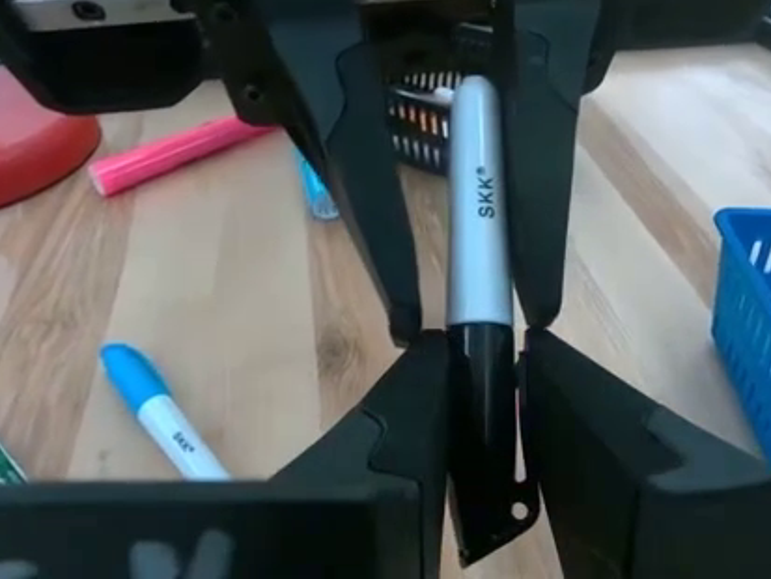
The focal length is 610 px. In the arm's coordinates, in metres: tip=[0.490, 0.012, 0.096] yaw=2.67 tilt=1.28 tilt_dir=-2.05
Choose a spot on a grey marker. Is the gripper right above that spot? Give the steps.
Grey marker: at (476, 206)
Where the gripper would land: (487, 350)
Offset right in the image ≈ -0.004 m
Offset up in the image ≈ 0.016 m
Image right, in the arm's axes = (cos(yaw), sin(yaw)) = (cos(2.67), sin(2.67)) = (-0.891, 0.454)
Image up, in the arm's axes = (-sin(yaw), cos(yaw)) = (-0.454, -0.891)
Move = offset right × image right + offset up × image up = -0.004 × (-0.891, 0.454) + 0.016 × (-0.454, -0.891) = (-0.004, -0.016) m
Target = tip + move = (0.490, 0.012) + (-0.004, -0.016) = (0.486, -0.004) m
Length of the move = √((-0.004)² + (-0.016)²) = 0.016 m
Lined up (within 0.02 m)? 0.016 < 0.02, so yes
